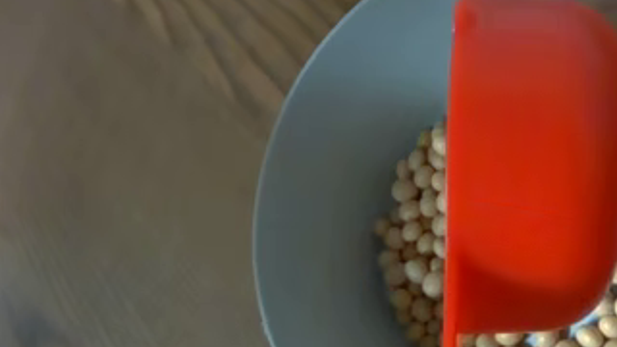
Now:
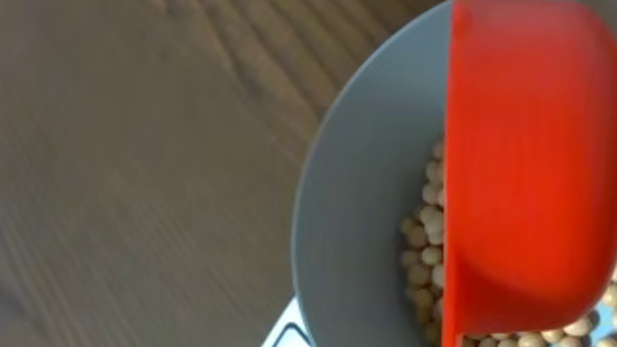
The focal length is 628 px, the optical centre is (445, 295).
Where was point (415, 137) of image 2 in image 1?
[378, 135]
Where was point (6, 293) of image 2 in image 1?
[55, 331]
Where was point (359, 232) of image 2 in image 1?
[329, 238]
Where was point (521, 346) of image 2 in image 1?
[498, 338]
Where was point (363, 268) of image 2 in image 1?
[336, 275]
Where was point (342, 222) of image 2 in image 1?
[308, 230]
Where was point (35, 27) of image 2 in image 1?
[62, 77]
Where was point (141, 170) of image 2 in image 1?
[159, 201]
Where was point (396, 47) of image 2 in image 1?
[335, 44]
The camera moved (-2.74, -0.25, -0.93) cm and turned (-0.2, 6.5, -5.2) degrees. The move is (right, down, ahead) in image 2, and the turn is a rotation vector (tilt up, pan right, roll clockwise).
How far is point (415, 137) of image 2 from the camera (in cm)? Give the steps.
In image 1: (378, 135)
Lens distortion: small
Without the rotation = (378, 135) rotated by (0.2, -6.5, 5.2) degrees = (320, 121)
Disparity in x = 320 - 415 = -95 px
Pixels from centre = 320 - 445 = -125 px
Depth = (focal length * move right - pixels from centre * move ahead) / disparity = (628 * (-2.74) - (-125) * (-0.93)) / (-95) = (-1720.72 - 116.25) / (-95) = -1836.97 / (-95) = 19.3 cm
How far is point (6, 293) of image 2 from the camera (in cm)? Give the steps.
In image 1: (55, 331)
Lens distortion: small
Without the rotation = (55, 331) rotated by (0.2, -6.5, 5.2) degrees = (-53, 290)
Disparity in x = -53 - 6 = -59 px
Pixels from centre = -53 - 445 = -498 px
Depth = (focal length * move right - pixels from centre * move ahead) / disparity = (628 * (-2.74) - (-498) * (-0.93)) / (-59) = (-1720.72 - 463.14) / (-59) = -2183.86 / (-59) = 37.0 cm
